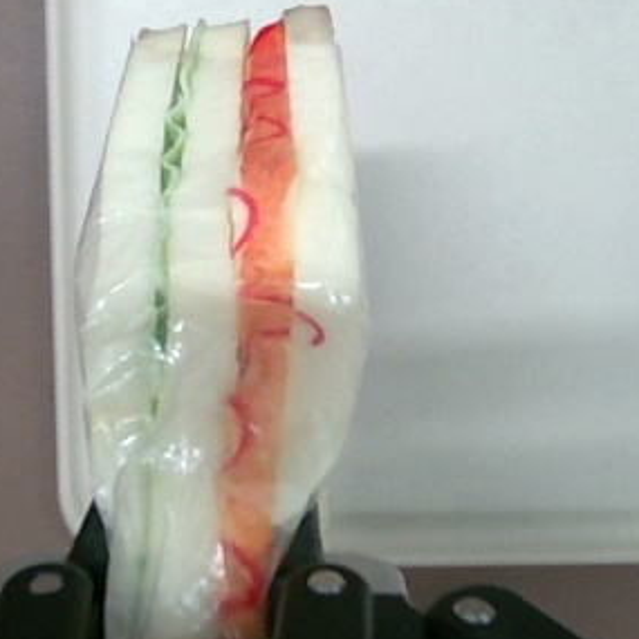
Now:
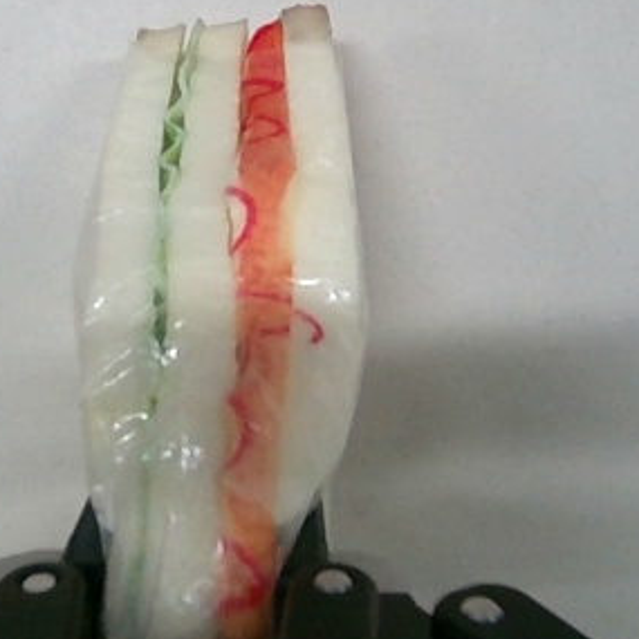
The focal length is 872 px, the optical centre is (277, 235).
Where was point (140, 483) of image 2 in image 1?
moved
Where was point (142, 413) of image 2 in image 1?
moved
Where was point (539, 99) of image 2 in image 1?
[510, 85]
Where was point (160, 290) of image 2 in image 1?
moved
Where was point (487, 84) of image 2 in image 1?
[477, 74]
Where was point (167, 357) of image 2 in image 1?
moved
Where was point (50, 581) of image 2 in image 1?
on the gripper
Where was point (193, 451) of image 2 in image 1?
moved
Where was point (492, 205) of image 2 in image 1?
[477, 151]
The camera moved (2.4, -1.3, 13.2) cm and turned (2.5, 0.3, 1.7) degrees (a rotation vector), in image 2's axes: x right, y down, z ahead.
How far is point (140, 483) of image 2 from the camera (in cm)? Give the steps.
Same point in image 1: it moved, so can't triangulate
Estimated depth: about 12.8 cm
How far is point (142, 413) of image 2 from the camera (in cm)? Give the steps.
Same point in image 1: it moved, so can't triangulate
Estimated depth: about 13.0 cm
